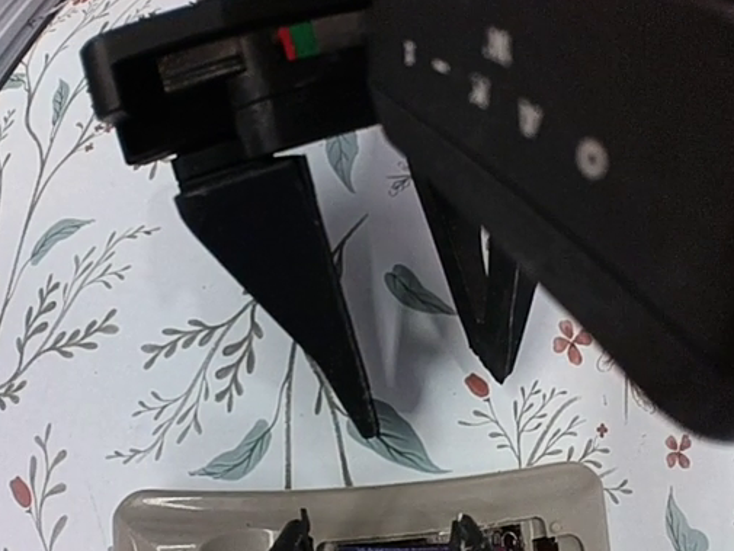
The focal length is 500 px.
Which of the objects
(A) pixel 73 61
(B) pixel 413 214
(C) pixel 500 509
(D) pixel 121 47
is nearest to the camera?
(D) pixel 121 47

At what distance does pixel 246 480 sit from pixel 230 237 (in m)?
0.082

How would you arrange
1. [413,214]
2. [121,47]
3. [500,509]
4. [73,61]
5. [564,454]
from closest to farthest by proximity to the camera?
[121,47], [500,509], [564,454], [413,214], [73,61]

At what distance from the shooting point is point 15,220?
159mm

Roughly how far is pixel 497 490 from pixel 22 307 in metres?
0.163

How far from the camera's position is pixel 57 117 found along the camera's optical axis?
0.594ft

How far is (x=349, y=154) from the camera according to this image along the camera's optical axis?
0.579ft

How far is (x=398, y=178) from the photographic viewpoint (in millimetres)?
173

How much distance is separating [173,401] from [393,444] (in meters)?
0.066

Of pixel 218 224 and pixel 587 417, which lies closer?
pixel 218 224

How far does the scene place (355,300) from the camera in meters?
0.153

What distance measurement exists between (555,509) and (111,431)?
0.127 m

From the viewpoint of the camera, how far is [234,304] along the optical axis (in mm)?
150

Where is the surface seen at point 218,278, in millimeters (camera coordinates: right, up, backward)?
(-47, -1, -154)

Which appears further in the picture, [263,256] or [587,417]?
[587,417]

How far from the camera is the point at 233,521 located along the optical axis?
0.348 feet

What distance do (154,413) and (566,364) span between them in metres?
0.128

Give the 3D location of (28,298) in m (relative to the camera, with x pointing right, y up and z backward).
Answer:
(-0.119, -0.008, -0.147)

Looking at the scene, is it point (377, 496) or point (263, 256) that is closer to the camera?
point (263, 256)

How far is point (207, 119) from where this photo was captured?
8.2 centimetres

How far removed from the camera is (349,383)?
0.106 metres

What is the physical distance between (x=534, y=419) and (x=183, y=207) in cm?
11.6

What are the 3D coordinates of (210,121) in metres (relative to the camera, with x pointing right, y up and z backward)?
(-0.028, 0.027, -0.083)
